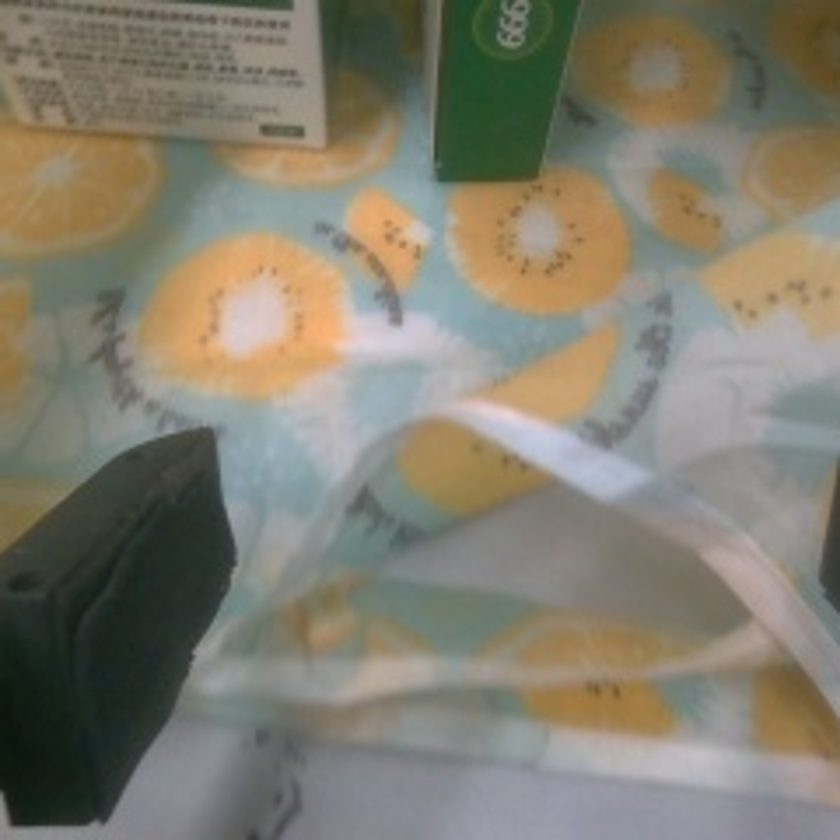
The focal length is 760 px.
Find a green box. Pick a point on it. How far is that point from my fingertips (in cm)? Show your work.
Where the fingertips would meet: at (516, 470), depth ≈ 11.4 cm
Green box: at (495, 40), depth ≈ 15.9 cm
Ahead = object depth - fingertip depth = 15.9 - 11.4 = 4.5 cm
Right of the fingertips ≈ -0.1 cm
Down from the fingertips ≈ -8.7 cm
Distance = √(ahead² + right² + down²) = √(4.5² + (-0.1)² + (-8.7)²) = 9.8 cm
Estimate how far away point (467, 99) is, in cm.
17.2
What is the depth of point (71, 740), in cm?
6.4
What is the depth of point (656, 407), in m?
0.117
